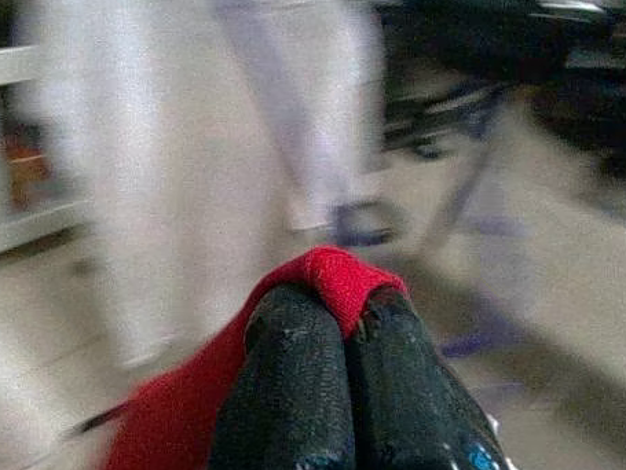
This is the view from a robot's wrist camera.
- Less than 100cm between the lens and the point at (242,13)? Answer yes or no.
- Yes.
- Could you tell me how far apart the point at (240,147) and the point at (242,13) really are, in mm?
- 141mm.
